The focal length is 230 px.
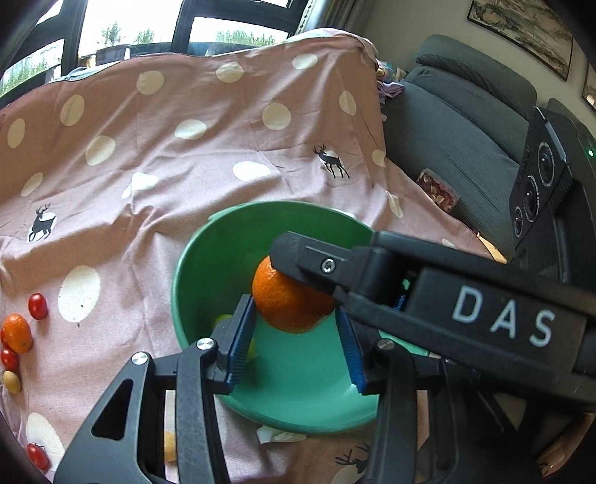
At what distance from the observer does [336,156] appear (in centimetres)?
49.1

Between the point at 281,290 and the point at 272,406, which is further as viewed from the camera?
the point at 272,406

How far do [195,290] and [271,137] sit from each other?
1.306 ft

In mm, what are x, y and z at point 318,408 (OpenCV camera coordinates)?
(15, 129, 143)

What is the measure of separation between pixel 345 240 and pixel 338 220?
2.2 cm

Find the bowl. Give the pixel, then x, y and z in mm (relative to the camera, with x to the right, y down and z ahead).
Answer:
(194, 242), at (-78, -1, 158)

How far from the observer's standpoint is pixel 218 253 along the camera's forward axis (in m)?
0.190

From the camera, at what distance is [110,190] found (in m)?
0.259

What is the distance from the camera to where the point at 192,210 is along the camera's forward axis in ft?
0.804

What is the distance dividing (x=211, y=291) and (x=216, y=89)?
1.545 ft

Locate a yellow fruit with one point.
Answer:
(11, 382)

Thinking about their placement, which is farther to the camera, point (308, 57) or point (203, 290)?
point (308, 57)

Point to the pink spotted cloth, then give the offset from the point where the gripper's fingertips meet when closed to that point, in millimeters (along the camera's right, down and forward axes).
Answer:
(149,168), offset (-242, -157, 168)

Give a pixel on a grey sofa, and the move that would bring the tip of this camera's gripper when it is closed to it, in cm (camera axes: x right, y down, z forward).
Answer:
(458, 123), offset (51.4, -42.1, 39.4)

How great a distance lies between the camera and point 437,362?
64 mm

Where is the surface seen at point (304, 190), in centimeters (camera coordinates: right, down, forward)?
(0.9, -9.0, 38.4)

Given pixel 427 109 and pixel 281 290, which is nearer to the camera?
pixel 281 290

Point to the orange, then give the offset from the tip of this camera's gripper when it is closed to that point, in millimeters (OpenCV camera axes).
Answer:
(289, 298), offset (-4, -11, -33)

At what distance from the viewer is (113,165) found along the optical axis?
28.4 centimetres

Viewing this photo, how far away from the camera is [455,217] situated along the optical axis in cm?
50.1

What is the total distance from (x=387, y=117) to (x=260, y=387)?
75.5 cm

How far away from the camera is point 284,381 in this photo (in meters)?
0.169
